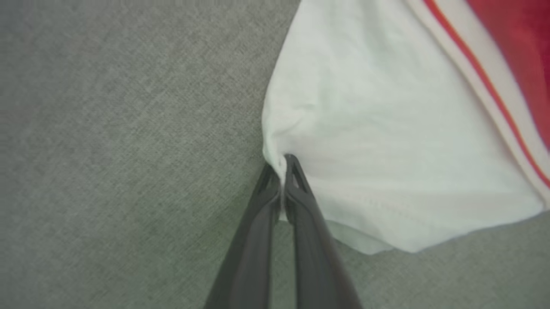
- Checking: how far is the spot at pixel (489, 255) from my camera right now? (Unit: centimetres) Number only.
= 10.2
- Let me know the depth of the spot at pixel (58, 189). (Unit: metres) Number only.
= 0.095
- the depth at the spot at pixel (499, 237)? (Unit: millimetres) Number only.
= 101
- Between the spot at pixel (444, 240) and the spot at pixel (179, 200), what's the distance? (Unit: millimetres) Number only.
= 127
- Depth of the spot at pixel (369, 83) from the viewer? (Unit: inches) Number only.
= 3.5
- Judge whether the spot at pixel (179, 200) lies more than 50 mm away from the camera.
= yes
